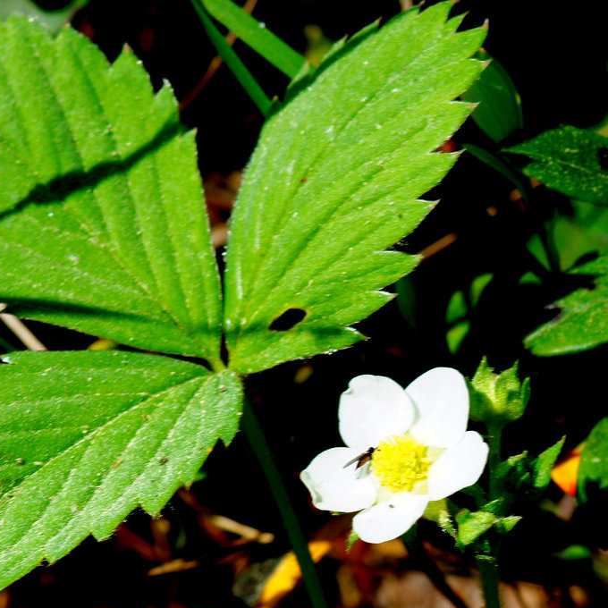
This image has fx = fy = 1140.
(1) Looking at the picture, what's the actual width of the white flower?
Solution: 19mm
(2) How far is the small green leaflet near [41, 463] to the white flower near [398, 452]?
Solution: 40mm
